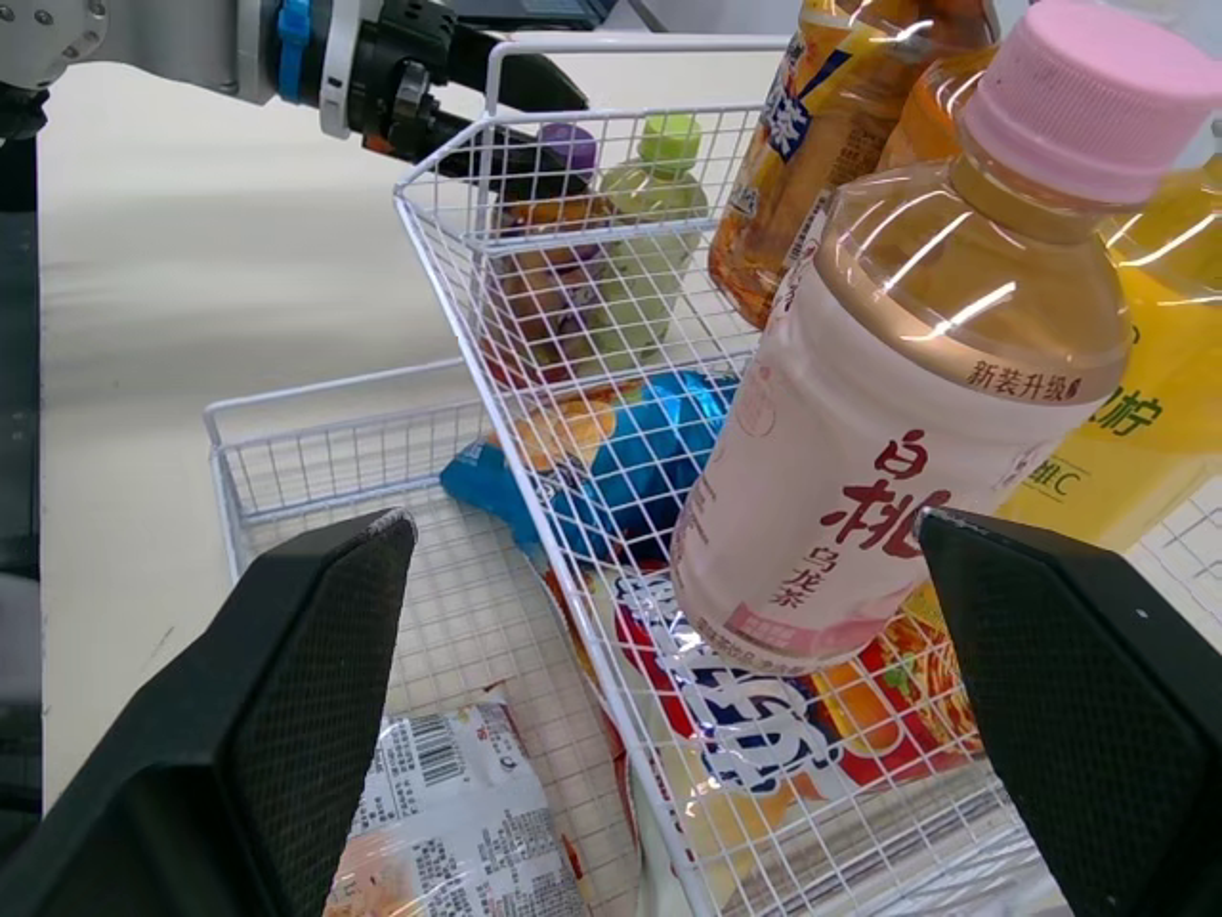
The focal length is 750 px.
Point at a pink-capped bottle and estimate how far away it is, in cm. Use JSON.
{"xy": [948, 335], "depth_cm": 12.1}
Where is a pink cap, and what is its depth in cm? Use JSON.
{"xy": [1093, 96], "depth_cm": 10.2}
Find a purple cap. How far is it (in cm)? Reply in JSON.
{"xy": [569, 142], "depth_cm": 32.0}
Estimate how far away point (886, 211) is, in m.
0.130
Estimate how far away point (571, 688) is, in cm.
34.0
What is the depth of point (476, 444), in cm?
37.9
